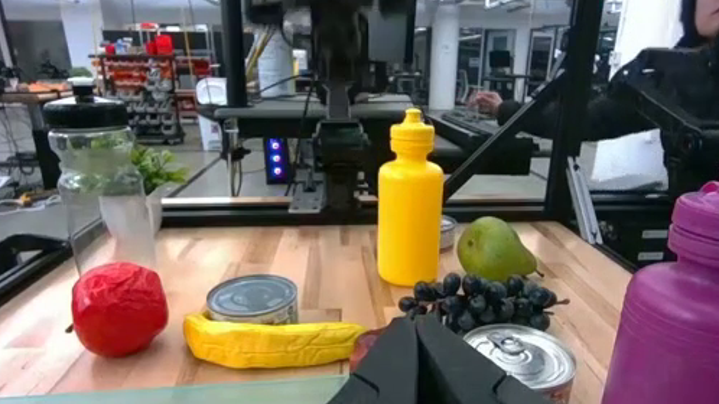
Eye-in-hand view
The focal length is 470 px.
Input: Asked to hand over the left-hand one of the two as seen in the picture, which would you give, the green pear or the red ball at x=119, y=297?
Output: the red ball
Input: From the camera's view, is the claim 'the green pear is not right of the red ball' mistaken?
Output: yes
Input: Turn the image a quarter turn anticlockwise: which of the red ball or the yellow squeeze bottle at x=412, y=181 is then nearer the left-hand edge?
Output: the yellow squeeze bottle
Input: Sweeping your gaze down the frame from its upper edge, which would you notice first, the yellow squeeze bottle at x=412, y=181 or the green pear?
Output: the yellow squeeze bottle
